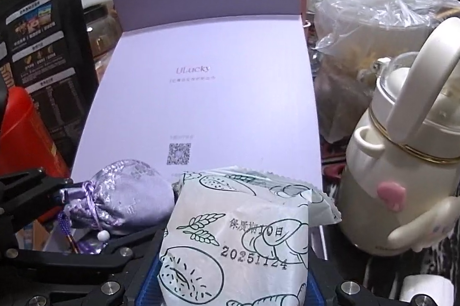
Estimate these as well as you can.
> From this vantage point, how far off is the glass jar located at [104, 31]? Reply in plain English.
Measured from the camera, the glass jar located at [104, 31] is 37.3 cm away.
